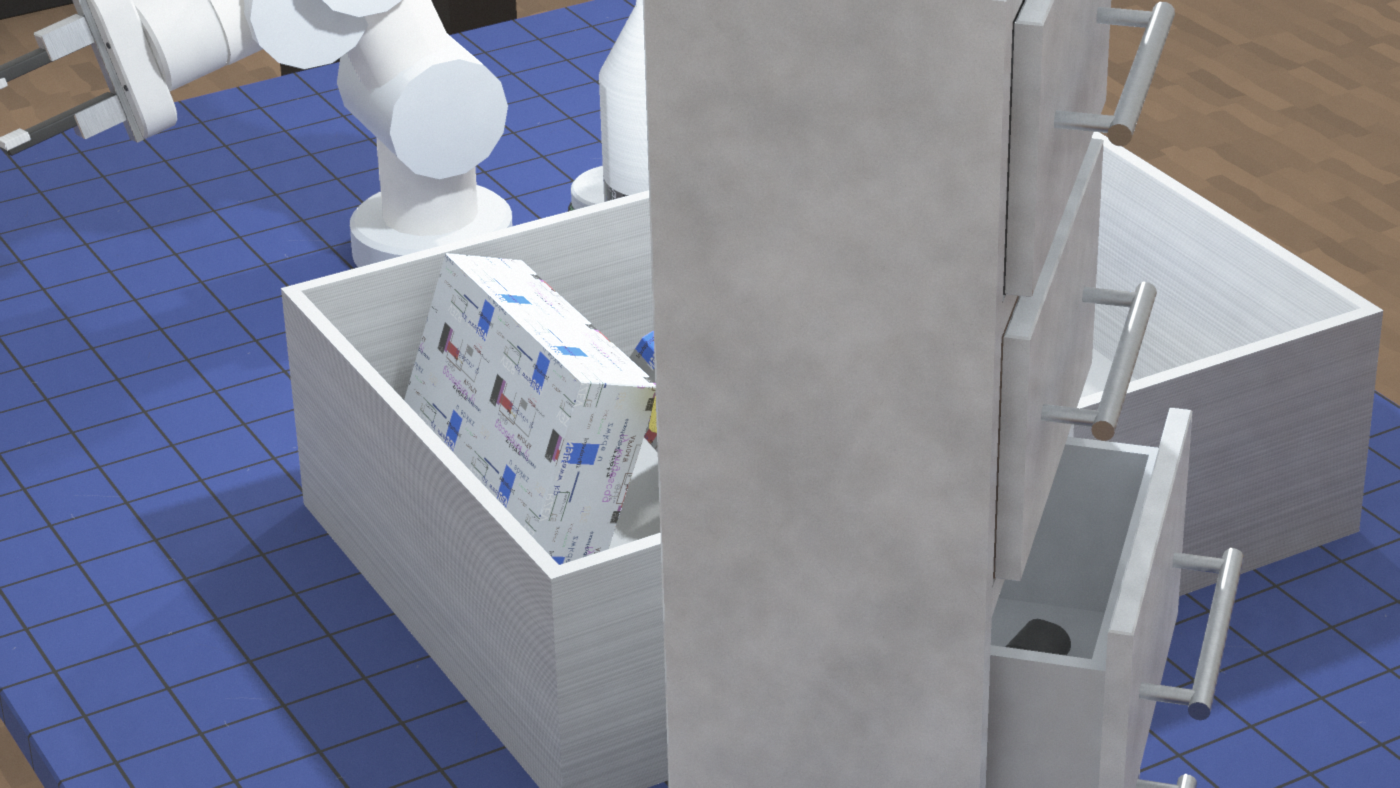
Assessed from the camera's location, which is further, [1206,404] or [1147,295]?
[1206,404]

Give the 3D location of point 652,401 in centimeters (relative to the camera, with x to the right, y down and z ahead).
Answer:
(-3.0, 0.5, 187.4)

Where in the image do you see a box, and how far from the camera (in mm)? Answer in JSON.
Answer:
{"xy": [531, 401], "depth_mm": 1886}

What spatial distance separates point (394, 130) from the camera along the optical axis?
2246mm

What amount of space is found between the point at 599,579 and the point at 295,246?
78.7cm

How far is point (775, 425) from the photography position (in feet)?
4.43

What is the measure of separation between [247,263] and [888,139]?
3.904 feet

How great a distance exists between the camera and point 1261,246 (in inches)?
78.56

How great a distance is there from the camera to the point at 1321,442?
1941 mm

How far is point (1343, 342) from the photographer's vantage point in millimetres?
1909

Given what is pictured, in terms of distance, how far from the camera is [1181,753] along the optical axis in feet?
5.89

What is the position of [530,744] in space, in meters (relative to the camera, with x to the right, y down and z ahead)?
(-0.101, 0.209, 1.773)

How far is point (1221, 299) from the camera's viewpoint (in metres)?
2.05

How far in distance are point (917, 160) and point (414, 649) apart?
0.75 metres

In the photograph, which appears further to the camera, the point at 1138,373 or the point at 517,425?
the point at 1138,373

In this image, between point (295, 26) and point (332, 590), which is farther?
point (295, 26)

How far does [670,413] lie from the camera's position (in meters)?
1.36

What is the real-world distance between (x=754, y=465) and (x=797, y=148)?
165 mm
